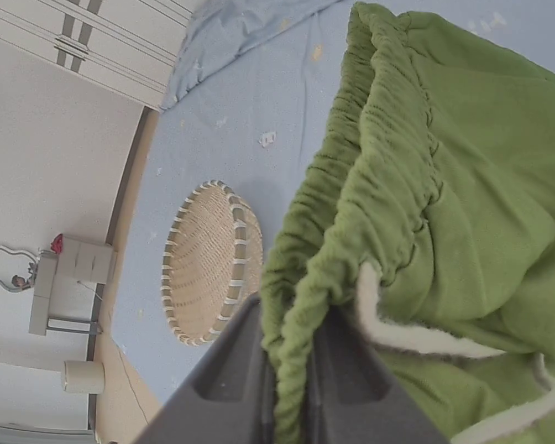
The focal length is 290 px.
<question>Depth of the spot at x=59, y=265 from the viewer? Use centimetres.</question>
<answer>About 249.2 centimetres from the camera.</answer>
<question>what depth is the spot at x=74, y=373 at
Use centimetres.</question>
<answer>Around 237.9 centimetres.</answer>
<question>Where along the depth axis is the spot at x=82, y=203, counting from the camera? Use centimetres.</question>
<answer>It's 266.5 centimetres away.</answer>
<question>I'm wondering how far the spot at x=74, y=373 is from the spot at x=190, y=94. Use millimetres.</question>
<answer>Best guess: 2953 millimetres.</answer>
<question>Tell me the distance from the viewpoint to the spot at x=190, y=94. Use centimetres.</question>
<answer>The depth is 94.1 centimetres.</answer>
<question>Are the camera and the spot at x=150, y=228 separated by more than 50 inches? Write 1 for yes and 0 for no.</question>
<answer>0</answer>
